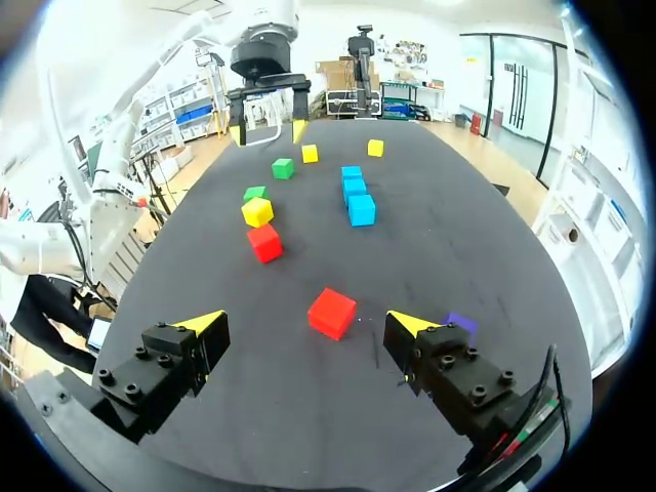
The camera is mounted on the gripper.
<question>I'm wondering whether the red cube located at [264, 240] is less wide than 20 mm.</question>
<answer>No.</answer>
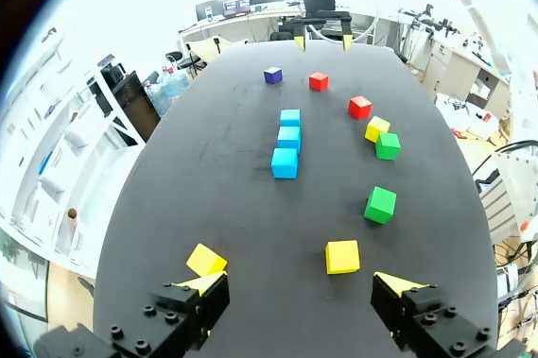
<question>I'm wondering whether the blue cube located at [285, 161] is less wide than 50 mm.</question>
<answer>Yes.</answer>
